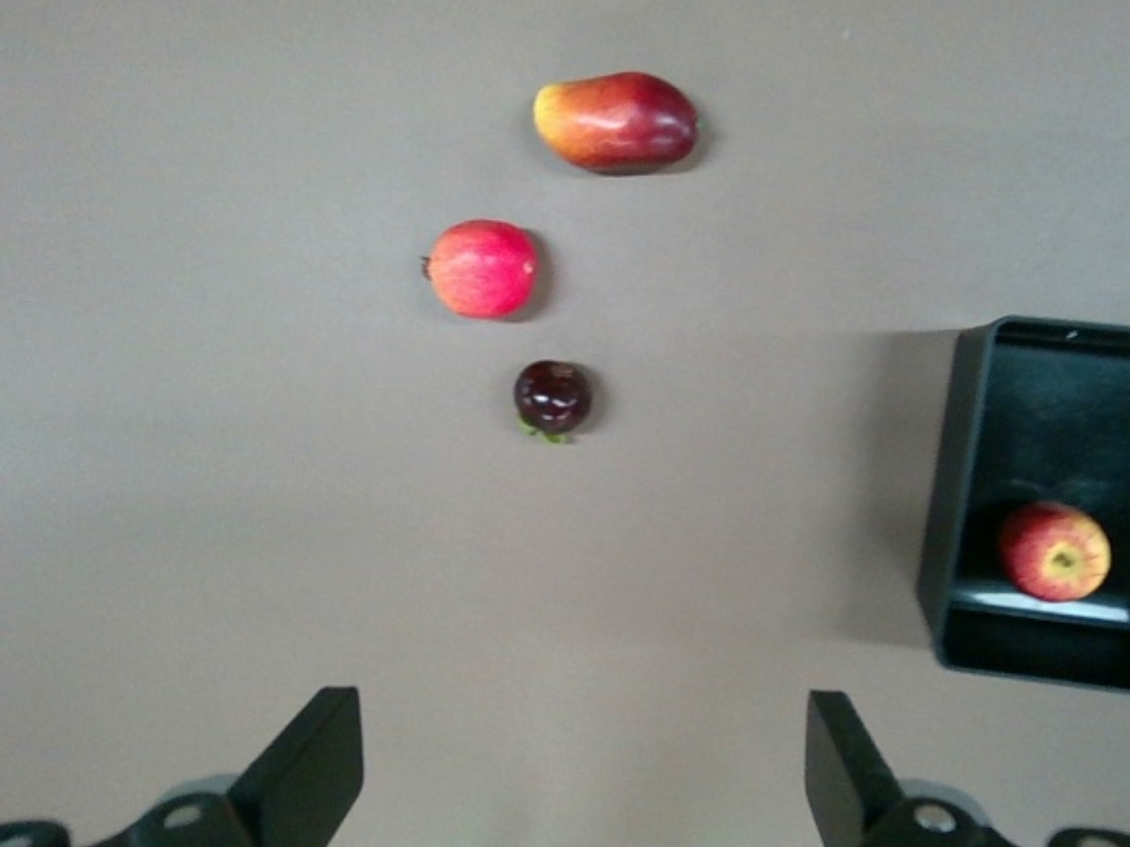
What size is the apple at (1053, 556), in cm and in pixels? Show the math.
Actual span: about 6.9 cm
Endpoints: (1053, 504), (1053, 602)
Span in pixels = 602 - 504 = 98 px
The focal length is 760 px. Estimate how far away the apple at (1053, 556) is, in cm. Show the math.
Depth = focal length * actual span / span in pixels = 760 * 6.9 / 98 = 53.5 cm
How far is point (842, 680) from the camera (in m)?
0.635
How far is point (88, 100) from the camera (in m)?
0.642
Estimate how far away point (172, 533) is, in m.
0.701
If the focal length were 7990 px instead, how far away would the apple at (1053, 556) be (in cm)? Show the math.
Depth = focal length * actual span / span in pixels = 7990 * 6.9 / 98 = 562.6 cm
